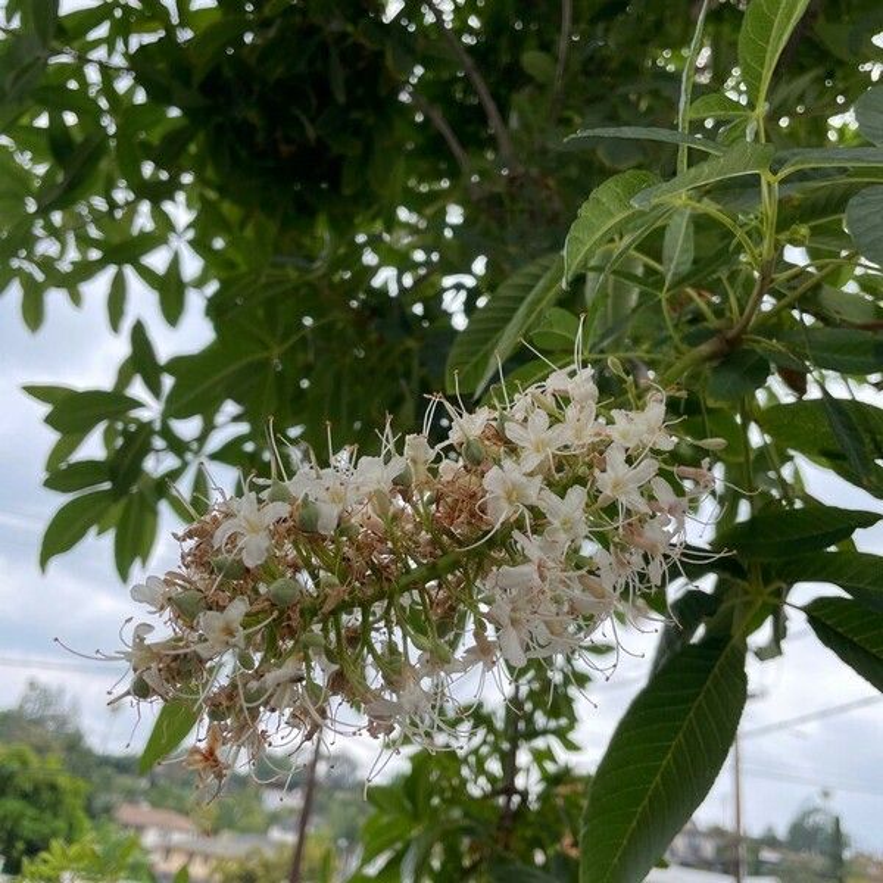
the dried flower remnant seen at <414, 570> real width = 88 mm
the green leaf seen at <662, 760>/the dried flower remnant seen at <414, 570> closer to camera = The dried flower remnant
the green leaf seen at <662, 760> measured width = 38 mm
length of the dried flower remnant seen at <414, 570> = 188 mm
